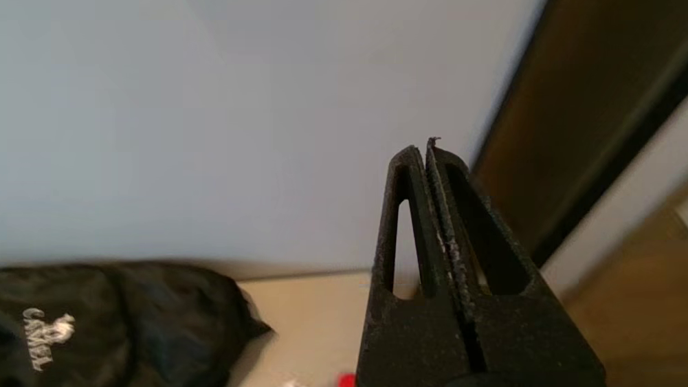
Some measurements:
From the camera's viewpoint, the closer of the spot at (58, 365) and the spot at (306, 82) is the spot at (306, 82).
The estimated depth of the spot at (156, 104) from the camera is 54 centimetres.
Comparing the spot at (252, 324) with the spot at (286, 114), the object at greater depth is the spot at (252, 324).
